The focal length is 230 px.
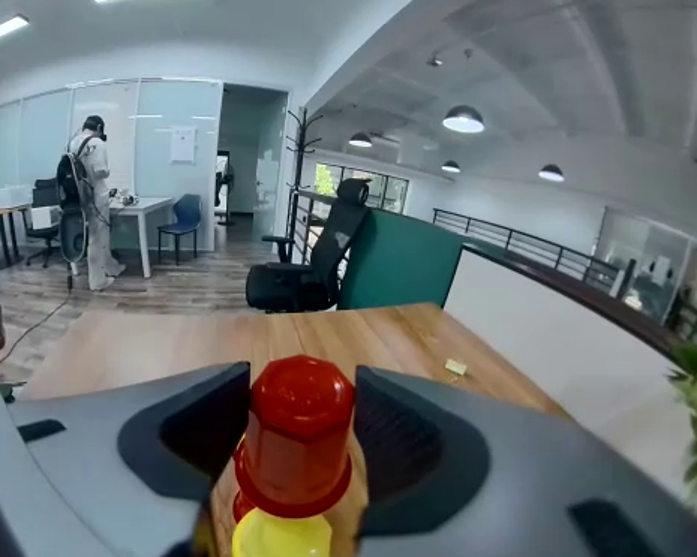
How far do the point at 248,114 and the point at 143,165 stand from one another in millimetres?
2155

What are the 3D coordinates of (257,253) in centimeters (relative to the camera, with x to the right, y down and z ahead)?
(-134.2, -36.0, 313.1)

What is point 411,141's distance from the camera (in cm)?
480.5

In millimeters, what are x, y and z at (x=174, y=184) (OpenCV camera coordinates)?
(-2197, -1203, 2205)

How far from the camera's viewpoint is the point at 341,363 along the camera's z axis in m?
0.437

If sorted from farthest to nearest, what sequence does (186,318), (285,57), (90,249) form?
(285,57) → (90,249) → (186,318)

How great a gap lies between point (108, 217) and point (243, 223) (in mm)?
3394

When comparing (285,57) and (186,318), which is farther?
(285,57)

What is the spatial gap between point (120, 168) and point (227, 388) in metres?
3.531

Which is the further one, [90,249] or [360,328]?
[90,249]

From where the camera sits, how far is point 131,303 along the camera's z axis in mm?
1391

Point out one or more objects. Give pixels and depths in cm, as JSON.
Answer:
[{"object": "red cup", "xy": [300, 433], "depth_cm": 8.1}]

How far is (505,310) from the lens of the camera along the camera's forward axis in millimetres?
547

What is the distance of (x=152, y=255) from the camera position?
2.258m

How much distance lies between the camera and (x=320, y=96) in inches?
82.75

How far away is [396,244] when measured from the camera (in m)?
1.018

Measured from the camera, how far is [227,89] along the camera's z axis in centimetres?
215.8

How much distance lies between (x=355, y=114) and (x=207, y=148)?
3507 millimetres
